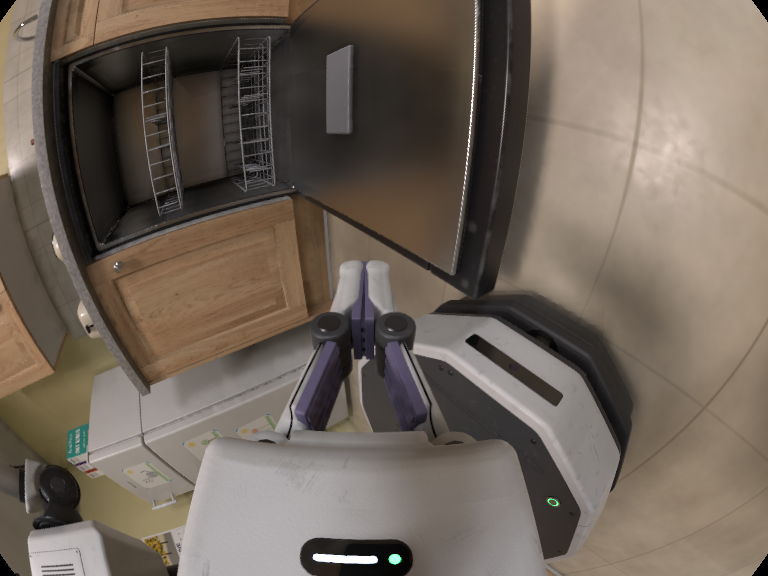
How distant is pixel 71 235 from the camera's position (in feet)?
1.364

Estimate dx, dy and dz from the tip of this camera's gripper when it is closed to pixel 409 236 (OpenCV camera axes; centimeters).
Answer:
(5.0, -8.5, 30.3)

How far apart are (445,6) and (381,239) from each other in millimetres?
417

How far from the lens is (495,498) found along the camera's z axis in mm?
40

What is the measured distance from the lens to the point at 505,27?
0.638ft

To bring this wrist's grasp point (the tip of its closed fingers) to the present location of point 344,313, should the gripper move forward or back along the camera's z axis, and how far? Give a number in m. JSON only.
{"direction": "back", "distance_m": 0.028}

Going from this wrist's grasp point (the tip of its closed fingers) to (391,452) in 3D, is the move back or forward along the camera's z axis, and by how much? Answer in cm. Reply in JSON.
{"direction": "back", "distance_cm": 8.5}

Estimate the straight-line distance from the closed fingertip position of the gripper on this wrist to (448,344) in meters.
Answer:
0.227

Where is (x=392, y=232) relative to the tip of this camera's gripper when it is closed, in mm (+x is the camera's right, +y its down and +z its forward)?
(24, -99, 337)

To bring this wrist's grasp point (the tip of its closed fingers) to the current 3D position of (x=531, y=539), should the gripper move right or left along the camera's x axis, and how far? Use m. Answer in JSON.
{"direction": "right", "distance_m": 0.037}

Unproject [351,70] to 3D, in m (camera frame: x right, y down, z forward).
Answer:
(-0.058, -0.391, 0.399)

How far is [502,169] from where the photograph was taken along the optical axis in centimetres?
28.9

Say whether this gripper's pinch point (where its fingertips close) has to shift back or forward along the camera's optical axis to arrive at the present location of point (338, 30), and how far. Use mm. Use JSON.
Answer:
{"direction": "forward", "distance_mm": 254}

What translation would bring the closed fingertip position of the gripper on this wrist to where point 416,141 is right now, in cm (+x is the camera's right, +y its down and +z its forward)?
(5.5, -20.9, 22.0)

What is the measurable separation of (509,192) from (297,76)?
0.657 meters

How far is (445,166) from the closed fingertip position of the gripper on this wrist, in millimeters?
268

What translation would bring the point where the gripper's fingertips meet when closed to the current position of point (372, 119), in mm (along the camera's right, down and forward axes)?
(-10, -287, 278)

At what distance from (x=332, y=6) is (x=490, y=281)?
2.094ft

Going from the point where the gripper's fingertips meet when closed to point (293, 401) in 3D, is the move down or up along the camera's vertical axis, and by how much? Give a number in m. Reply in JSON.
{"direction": "down", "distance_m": 0.029}

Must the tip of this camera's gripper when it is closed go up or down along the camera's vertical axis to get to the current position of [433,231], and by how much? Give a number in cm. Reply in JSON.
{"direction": "up", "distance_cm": 8.4}
